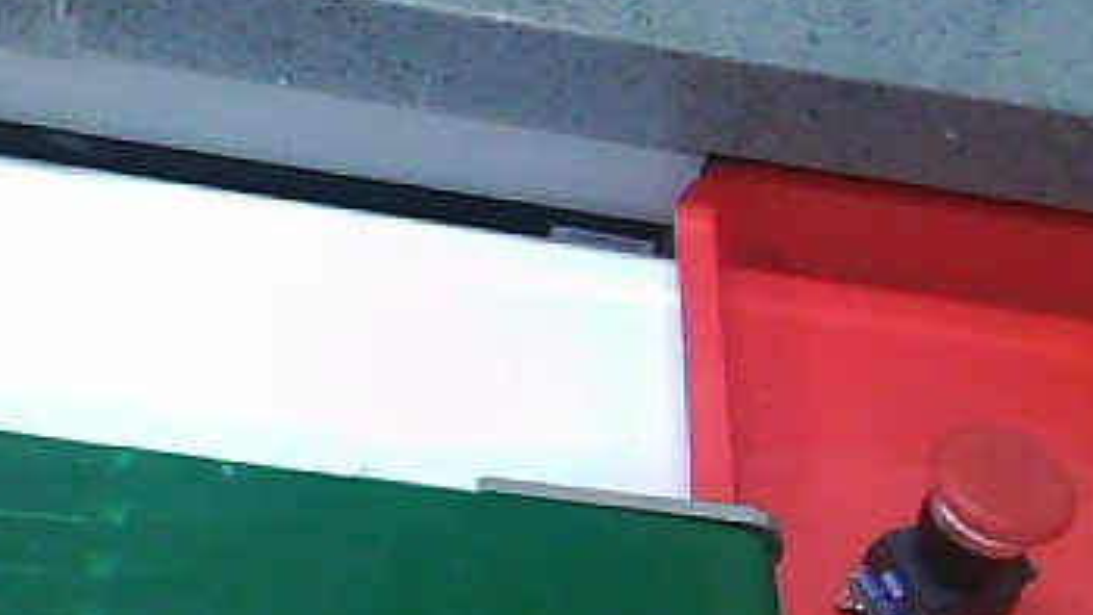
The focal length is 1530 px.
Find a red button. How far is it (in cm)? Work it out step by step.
Pixel: (1000, 488)
Opposite edges: (932, 491), (1072, 491)
Apparent size = 1072 - 932 = 140 px
True size ≈ 3.5 cm
Depth = focal length × true size / apparent size = 1530 × 3.5 / 140 = 38.2 cm
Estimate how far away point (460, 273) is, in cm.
54.1
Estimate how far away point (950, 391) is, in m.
0.529
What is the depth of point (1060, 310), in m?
0.554
